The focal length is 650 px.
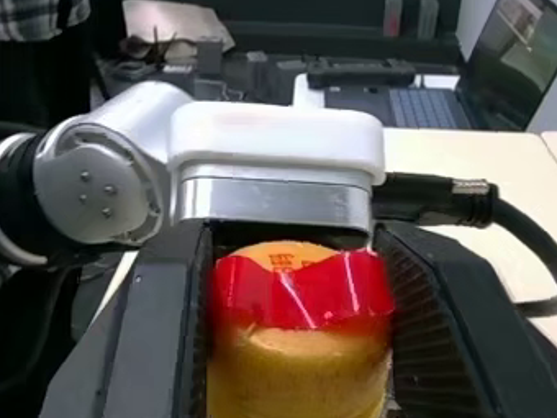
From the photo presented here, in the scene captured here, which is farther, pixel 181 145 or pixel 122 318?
pixel 181 145

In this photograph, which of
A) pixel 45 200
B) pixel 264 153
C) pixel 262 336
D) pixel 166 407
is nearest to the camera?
pixel 166 407

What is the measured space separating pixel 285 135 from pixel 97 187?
6.12 inches

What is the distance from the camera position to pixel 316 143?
12.6 centimetres

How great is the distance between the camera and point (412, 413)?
85 mm

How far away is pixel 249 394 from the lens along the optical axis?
88 millimetres

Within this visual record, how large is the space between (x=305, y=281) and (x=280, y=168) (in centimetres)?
3.8

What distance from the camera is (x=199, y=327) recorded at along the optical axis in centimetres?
7.2

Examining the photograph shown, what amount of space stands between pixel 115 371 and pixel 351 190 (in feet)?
0.236

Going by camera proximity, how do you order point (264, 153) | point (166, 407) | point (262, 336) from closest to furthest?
point (166, 407)
point (262, 336)
point (264, 153)

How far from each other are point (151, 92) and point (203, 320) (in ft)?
0.703

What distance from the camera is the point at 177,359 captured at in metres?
0.065

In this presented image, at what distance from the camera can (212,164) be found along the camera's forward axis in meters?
0.123

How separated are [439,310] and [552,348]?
0.012 m

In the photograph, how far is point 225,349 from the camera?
0.087 metres

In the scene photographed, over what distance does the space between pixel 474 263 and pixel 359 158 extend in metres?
0.047

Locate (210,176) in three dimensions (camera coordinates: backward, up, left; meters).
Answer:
(-0.122, 0.006, 0.013)

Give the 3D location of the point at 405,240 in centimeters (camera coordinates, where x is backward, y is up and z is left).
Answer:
(-9.2, -0.4, -1.7)

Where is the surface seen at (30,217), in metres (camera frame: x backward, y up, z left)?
(-0.287, -0.004, 0.113)

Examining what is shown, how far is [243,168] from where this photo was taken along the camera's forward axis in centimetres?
12.3

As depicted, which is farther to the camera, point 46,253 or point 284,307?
point 46,253

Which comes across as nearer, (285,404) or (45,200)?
(285,404)

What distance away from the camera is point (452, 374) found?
7.1cm
